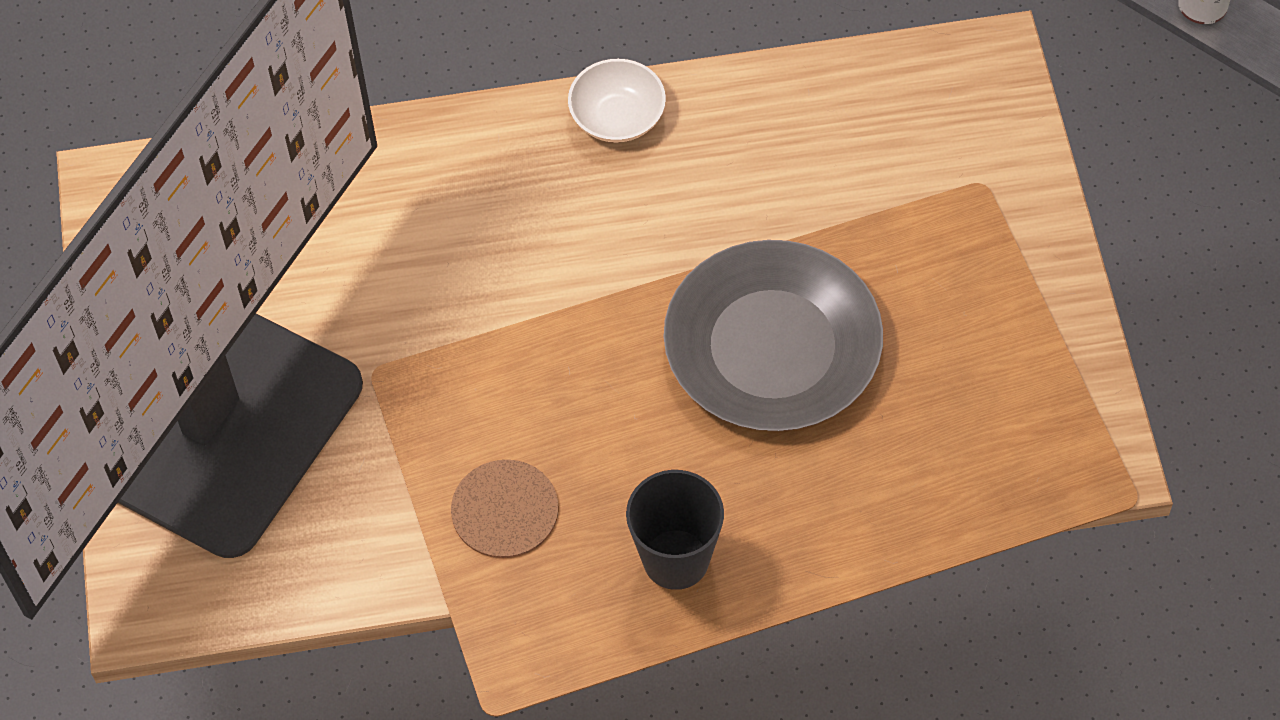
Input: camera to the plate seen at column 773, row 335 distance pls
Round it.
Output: 2.4 m
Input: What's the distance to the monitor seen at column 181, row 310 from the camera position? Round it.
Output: 2.2 m
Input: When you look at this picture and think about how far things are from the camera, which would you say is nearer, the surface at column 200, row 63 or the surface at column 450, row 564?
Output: the surface at column 450, row 564
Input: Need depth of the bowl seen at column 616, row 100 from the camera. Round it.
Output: 2.6 m
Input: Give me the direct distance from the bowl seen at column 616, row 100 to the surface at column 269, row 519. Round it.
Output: 0.5 m
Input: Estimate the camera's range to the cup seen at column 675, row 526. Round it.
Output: 2.4 m
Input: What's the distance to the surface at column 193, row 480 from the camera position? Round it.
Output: 2.4 m
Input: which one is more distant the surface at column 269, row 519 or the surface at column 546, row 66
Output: the surface at column 546, row 66
